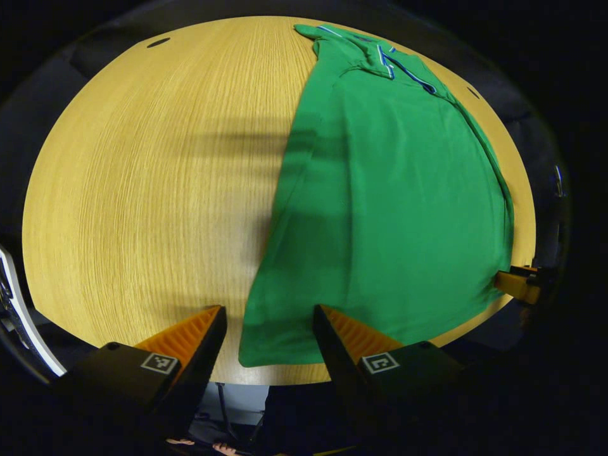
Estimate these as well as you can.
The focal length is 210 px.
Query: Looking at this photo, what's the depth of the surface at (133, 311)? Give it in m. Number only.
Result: 0.140
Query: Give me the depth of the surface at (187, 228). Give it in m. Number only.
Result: 0.158
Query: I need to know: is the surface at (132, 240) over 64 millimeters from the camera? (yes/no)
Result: yes
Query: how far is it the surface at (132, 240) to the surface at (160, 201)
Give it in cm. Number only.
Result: 5.6
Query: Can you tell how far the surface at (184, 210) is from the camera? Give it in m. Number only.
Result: 0.158
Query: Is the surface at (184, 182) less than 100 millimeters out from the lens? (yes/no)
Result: no
